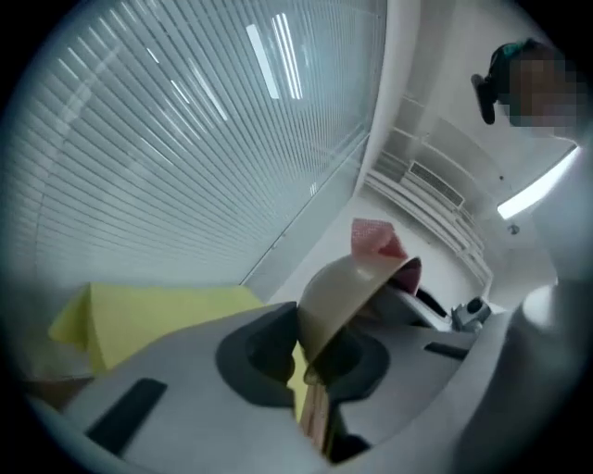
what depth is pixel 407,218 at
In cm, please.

approx. 189.5 centimetres

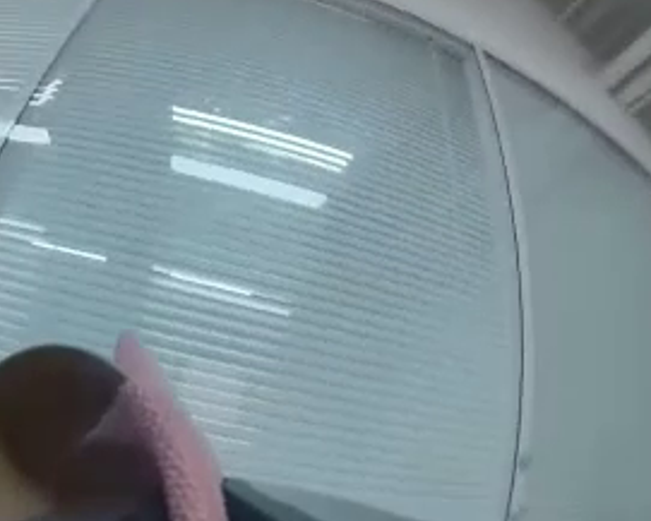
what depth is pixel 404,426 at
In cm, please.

approx. 57.4 centimetres

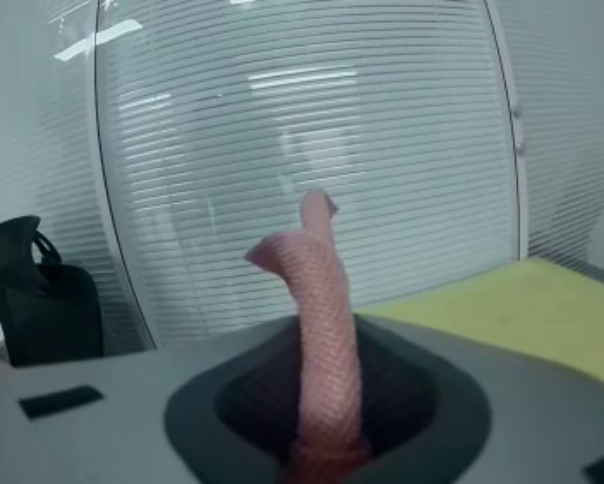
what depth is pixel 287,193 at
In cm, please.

approx. 57.6 centimetres

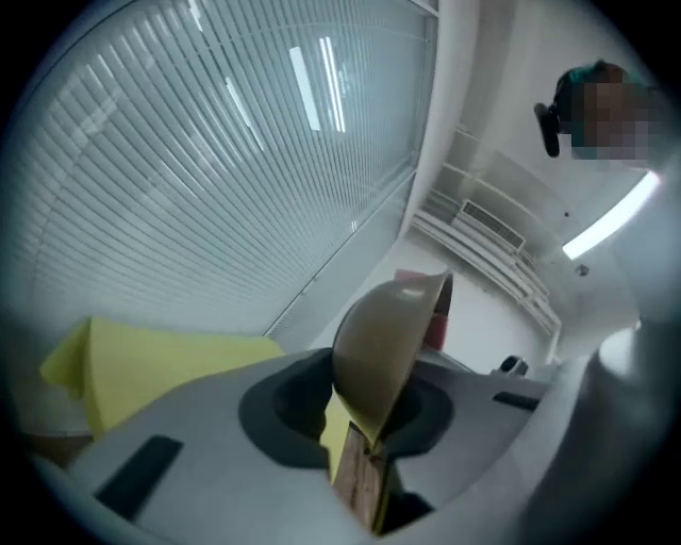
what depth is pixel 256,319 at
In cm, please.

approx. 67.1 centimetres

